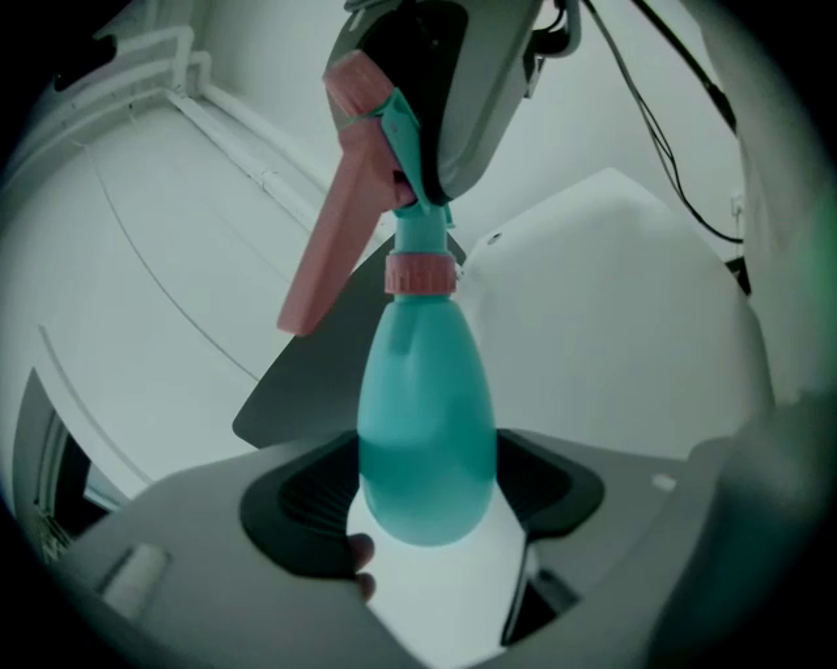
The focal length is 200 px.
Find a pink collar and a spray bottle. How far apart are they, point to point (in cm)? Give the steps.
Pink collar: pixel (420, 275), depth: about 6.6 cm
Spray bottle: pixel (428, 430), depth: about 6.4 cm
Gap in the image plane: about 5.4 cm
Depth gap = 6.6 - 6.4 = 0.2 cm
Distance = sqrt(gap in the image plane^2 + depth gap^2) = sqrt(5.4^2 + 0.2^2) = 5.4 cm
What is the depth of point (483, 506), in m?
0.064
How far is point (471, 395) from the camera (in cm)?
7.0
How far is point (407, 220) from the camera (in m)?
0.066
